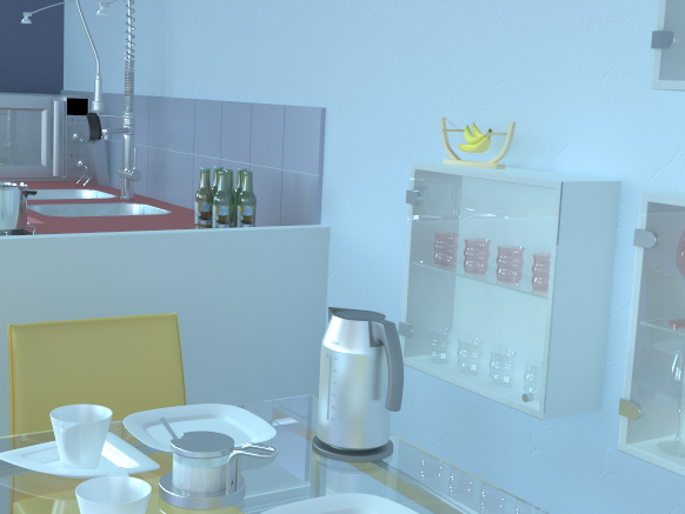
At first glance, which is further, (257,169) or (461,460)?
(257,169)

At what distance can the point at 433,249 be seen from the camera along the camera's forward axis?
2222mm

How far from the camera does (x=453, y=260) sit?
217 centimetres

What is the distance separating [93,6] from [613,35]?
9.15ft

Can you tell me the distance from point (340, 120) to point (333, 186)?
0.18 meters

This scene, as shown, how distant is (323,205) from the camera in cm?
287

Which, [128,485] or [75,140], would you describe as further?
[75,140]

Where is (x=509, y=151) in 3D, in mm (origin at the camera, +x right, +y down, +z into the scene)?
(356, -227, 2246)

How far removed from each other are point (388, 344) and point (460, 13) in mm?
1028

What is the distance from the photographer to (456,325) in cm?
217

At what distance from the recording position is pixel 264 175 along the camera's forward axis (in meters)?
3.10

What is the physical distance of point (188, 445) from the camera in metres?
1.45

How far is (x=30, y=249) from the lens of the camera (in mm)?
2387

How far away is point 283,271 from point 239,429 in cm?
106

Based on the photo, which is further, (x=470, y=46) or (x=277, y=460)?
(x=470, y=46)

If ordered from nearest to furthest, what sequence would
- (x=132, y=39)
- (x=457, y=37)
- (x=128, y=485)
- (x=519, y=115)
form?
1. (x=128, y=485)
2. (x=519, y=115)
3. (x=457, y=37)
4. (x=132, y=39)

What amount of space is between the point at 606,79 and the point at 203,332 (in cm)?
121

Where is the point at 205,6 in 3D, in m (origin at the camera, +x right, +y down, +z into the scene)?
(-0.45, -0.82, 3.40)

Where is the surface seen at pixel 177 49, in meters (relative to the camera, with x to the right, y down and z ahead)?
(-0.57, -0.72, 3.60)

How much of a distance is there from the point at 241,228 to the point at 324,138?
35 centimetres

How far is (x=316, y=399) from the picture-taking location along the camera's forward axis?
197cm

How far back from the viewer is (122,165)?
12.0 ft

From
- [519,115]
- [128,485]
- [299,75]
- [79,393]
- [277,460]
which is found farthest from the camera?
[299,75]
